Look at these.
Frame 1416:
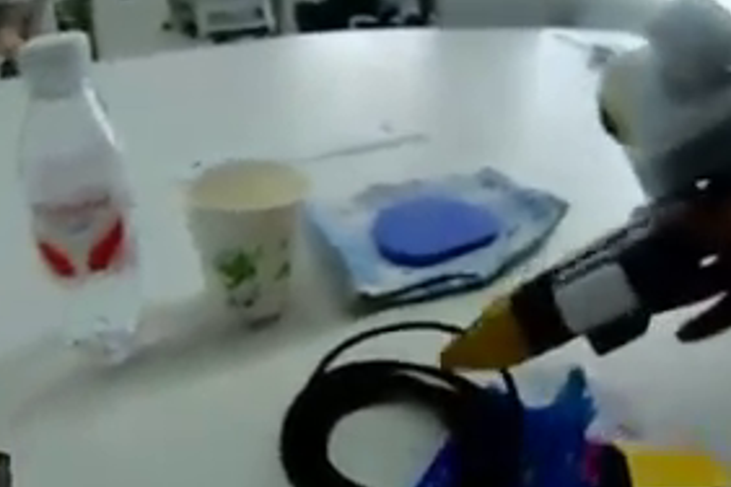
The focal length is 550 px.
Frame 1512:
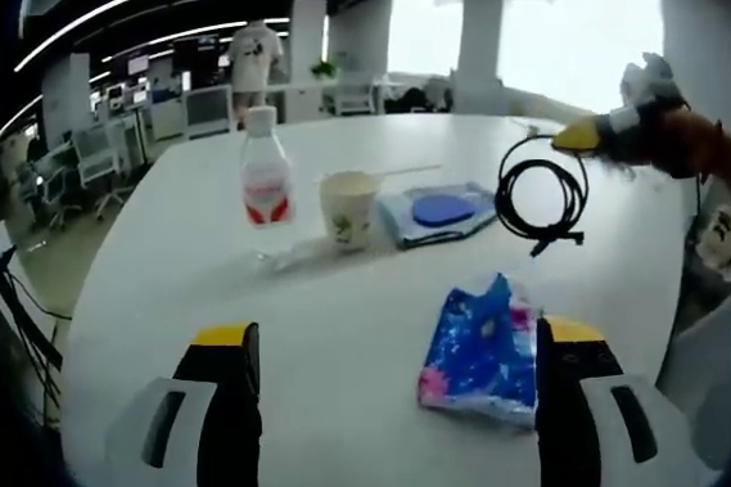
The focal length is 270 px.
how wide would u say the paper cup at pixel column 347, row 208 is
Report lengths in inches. 2.5 inches
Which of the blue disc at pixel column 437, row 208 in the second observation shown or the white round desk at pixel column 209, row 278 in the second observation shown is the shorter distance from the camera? the white round desk
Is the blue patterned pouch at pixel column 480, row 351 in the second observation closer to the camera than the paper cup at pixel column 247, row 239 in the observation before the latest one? yes
